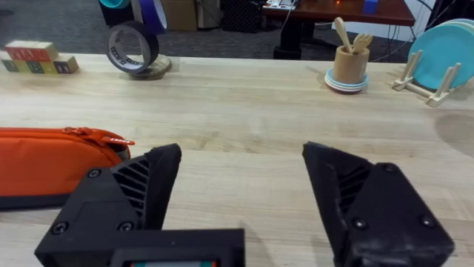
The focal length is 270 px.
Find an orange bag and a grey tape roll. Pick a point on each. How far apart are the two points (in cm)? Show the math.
Orange bag: at (48, 156), depth ≈ 29.5 cm
Grey tape roll: at (126, 64), depth ≈ 56.0 cm
Difference in the image plane ≈ 16.6 cm
Depth difference = 56.0 − 29.5 = 26.5 cm
Distance = √(difference in the image plane² + depth difference²) = √(16.6² + 26.5²) = 31.3 cm
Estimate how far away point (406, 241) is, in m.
0.100
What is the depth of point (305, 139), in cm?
42.2
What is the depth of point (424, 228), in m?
0.104
